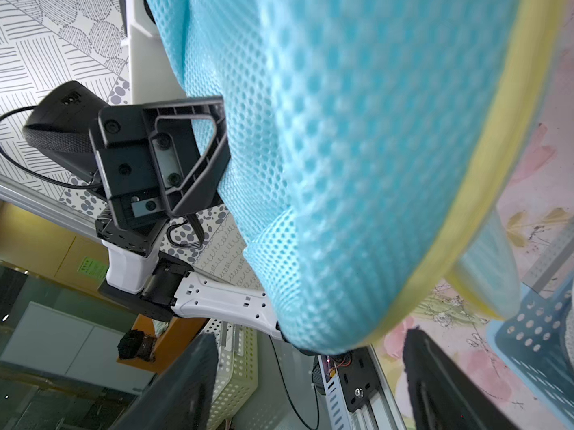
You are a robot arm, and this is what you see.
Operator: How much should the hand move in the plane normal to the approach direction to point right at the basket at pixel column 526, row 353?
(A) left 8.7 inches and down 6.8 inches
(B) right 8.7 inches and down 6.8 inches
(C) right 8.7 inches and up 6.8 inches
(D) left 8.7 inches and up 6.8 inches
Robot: B
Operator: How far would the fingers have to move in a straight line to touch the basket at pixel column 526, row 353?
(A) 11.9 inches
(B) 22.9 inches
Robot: A
